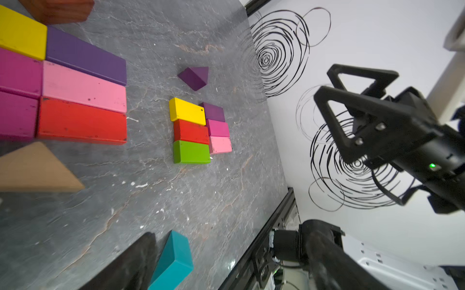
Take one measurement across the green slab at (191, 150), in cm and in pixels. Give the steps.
Actual size: about 3.0 cm
Edges: (191, 142), (191, 163)
Size in the image = 163 - 142 = 21 px
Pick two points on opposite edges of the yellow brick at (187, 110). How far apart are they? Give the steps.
Actual size: about 5.9 cm
Edges: (169, 108), (204, 113)
Size in the image = sqrt((204 - 169)^2 + (113 - 108)^2) = 35 px
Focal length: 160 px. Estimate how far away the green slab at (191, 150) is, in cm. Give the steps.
Distance from the camera = focal length * actual size / size in the image = 160 * 3.0 / 21 = 22.9 cm
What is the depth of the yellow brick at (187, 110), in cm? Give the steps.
Distance from the camera = focal length * actual size / size in the image = 160 * 5.9 / 35 = 27.0 cm
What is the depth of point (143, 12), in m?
0.24
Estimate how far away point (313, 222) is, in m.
0.35
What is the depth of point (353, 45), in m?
0.54
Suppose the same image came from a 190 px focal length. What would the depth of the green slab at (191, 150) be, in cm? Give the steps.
Distance from the camera = focal length * actual size / size in the image = 190 * 3.0 / 21 = 27.1 cm
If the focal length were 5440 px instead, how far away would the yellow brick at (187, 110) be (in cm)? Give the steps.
Distance from the camera = focal length * actual size / size in the image = 5440 * 5.9 / 35 = 917.0 cm
